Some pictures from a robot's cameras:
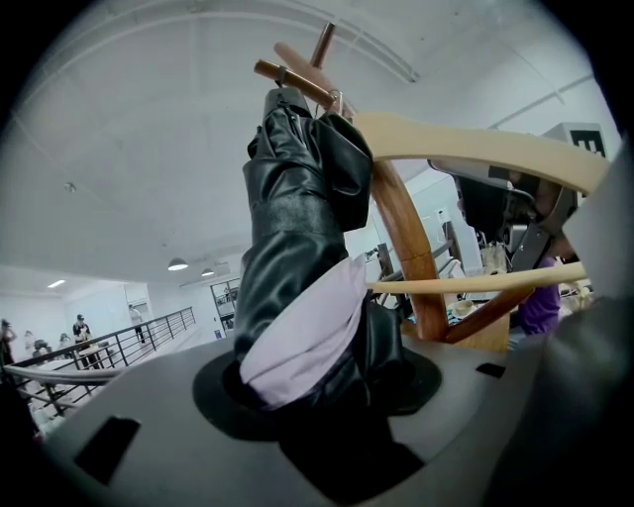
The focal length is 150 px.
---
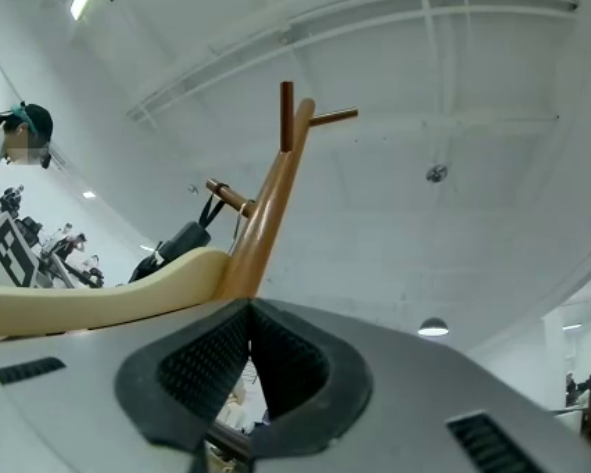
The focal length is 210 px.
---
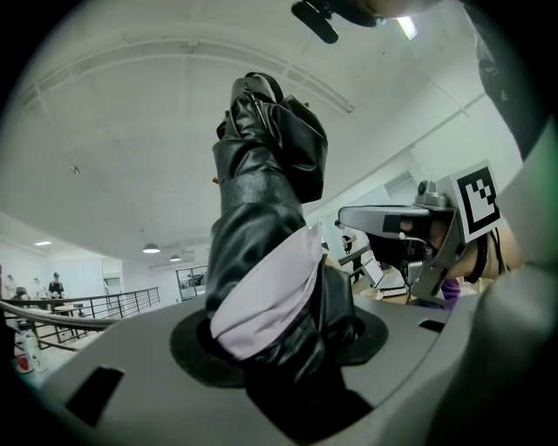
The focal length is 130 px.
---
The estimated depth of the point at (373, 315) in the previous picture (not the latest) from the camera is 5.62 m.
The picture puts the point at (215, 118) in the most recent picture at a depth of 1.79 m.
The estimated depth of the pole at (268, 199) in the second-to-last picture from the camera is 0.21 m.
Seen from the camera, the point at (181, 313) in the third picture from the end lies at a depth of 4.68 m.
